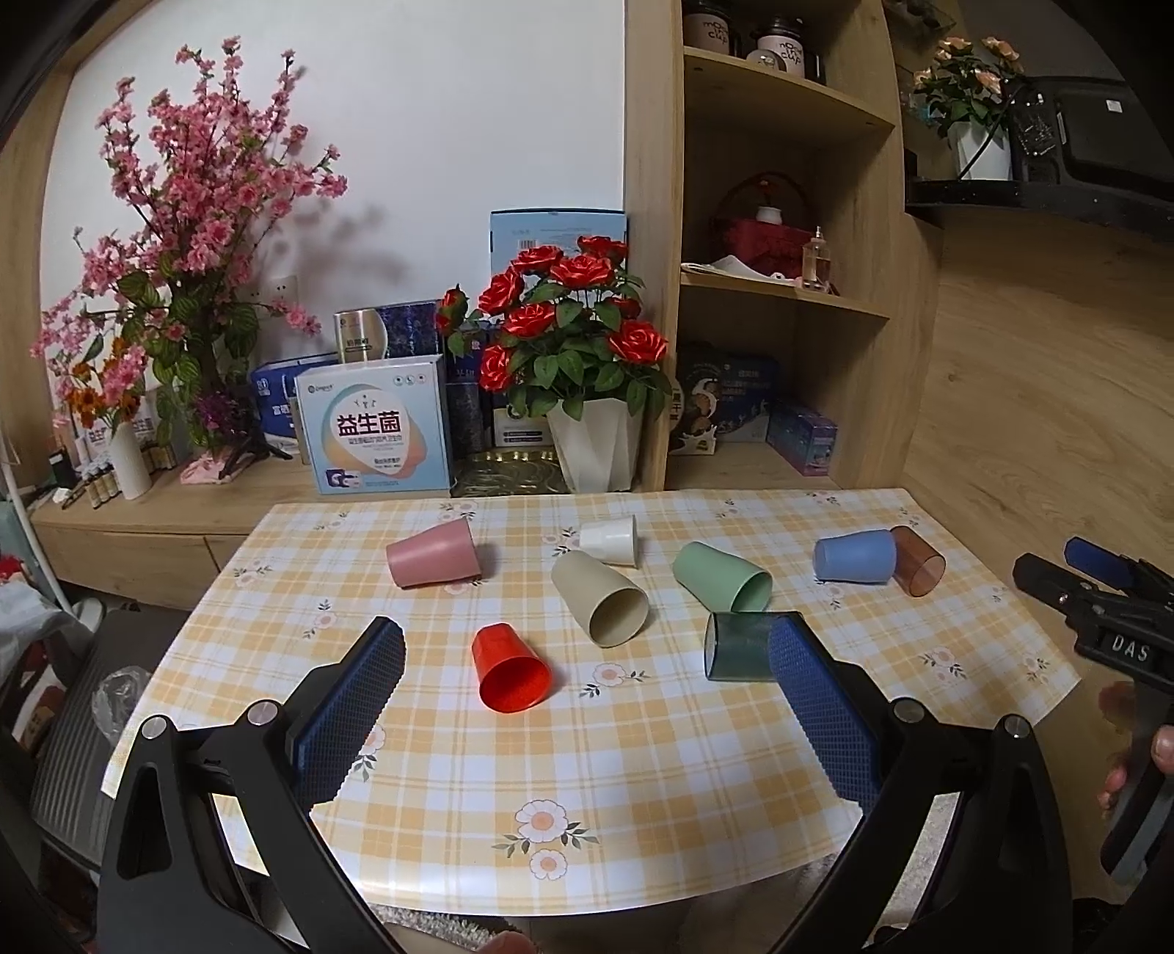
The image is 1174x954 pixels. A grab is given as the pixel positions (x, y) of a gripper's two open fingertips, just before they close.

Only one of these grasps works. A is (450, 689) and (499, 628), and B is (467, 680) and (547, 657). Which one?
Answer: B

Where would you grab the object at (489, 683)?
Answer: [[464, 672], [539, 651]]

